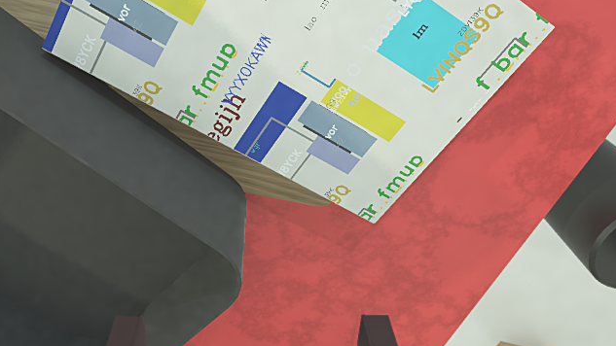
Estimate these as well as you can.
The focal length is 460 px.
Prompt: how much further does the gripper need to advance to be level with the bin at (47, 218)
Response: 8.3 in

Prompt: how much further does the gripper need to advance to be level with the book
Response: 7.2 in

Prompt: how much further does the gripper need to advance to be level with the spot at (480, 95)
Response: 7.1 in

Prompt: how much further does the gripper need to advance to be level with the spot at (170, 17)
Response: 7.2 in

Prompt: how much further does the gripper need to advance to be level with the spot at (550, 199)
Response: 8.2 in

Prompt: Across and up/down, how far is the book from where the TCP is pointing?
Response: 0.9 in to the right, then 1.4 in up

